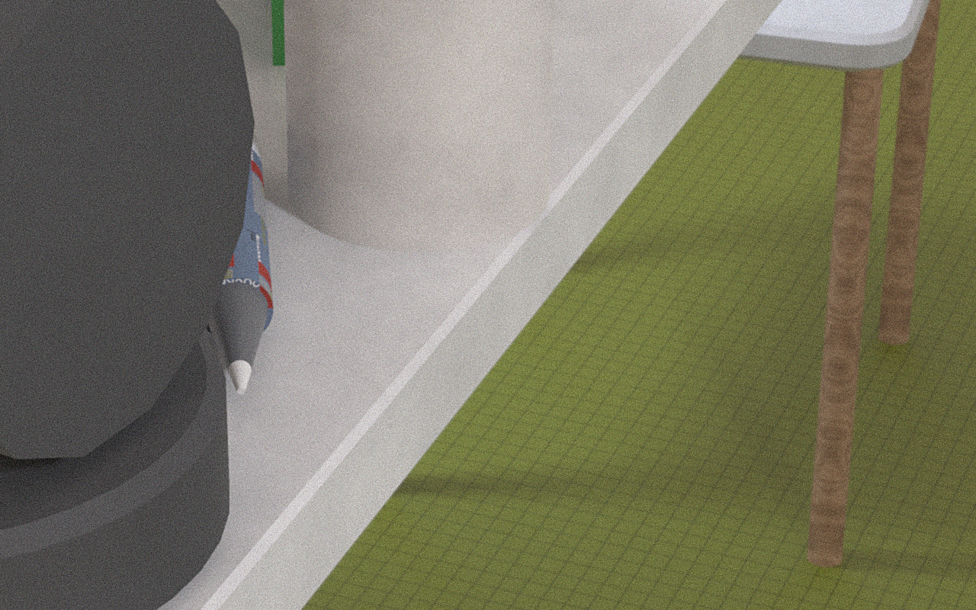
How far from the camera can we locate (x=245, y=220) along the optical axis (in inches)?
28.42

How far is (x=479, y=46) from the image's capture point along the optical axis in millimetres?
722

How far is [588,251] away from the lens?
9.123 ft

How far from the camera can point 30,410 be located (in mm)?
557

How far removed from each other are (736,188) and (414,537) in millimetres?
719

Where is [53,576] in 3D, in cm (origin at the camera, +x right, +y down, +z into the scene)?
(-8.6, 5.4, 57.0)

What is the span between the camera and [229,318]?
0.684 meters

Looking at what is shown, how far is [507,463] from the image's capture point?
95.90 inches

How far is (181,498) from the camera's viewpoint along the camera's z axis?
1.942 ft

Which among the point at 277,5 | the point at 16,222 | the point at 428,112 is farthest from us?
the point at 277,5

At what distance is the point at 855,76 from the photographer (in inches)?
82.75

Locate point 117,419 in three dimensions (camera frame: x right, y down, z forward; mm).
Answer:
(-75, 23, 584)

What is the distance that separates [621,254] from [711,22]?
74.26 inches

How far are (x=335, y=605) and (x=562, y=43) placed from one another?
56.00 inches

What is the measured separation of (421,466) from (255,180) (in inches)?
66.55

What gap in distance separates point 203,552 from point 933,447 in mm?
1914

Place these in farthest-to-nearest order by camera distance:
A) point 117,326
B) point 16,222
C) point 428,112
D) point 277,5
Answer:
1. point 277,5
2. point 428,112
3. point 117,326
4. point 16,222

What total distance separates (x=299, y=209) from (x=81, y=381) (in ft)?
0.651

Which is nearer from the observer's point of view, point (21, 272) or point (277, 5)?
point (21, 272)

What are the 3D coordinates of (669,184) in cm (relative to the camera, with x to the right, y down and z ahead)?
(18.3, -12.2, 291.3)

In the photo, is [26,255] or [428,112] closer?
[26,255]

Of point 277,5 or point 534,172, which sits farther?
point 277,5

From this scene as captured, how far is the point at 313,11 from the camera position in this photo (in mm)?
726
